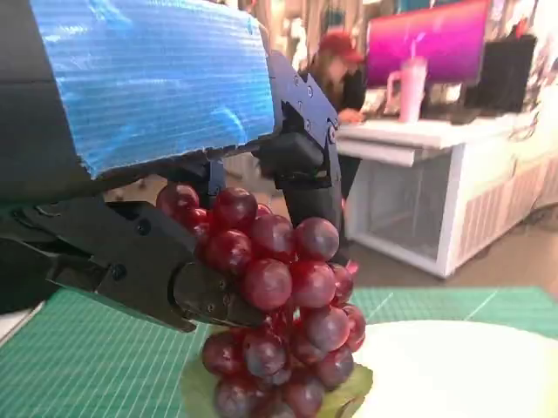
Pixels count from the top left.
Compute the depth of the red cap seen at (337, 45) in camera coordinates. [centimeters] 164.4 cm.
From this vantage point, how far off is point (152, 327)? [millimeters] 363 mm.
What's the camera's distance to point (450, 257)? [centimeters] 170.8 cm.
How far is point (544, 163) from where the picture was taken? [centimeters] 217.2 cm.
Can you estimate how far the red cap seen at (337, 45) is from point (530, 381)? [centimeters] 167.6 cm.
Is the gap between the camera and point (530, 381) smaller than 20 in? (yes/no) Yes.
